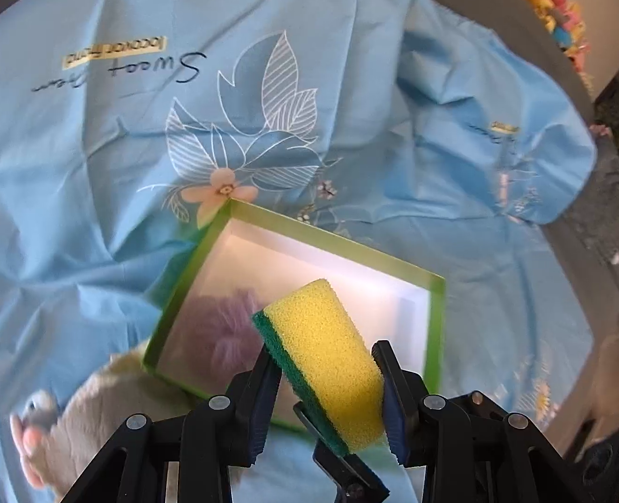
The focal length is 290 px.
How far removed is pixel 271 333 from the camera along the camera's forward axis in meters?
0.10

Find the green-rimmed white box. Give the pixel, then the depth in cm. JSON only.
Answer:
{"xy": [438, 328], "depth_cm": 28.7}

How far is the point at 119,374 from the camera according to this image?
18.5 cm

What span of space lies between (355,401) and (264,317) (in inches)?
1.74

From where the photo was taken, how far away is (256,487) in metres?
0.21

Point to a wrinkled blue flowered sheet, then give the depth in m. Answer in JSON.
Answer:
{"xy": [97, 141], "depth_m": 0.191}

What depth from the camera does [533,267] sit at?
50.6 centimetres

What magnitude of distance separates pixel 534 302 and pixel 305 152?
0.51 meters

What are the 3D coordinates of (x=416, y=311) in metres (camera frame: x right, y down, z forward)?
(0.141, 0.079, 0.355)

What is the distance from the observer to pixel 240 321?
27.0cm

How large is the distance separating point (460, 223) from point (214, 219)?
456 mm

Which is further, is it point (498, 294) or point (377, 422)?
point (498, 294)

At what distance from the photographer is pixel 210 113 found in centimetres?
22.2

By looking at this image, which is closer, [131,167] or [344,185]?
[131,167]

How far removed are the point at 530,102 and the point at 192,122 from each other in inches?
22.97

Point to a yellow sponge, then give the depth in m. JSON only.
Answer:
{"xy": [326, 342], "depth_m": 0.096}

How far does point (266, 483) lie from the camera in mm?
217

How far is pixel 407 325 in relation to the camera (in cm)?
34.9

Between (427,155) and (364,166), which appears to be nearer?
(364,166)

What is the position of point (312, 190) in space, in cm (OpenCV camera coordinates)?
(0.3, -7.4, 34.5)
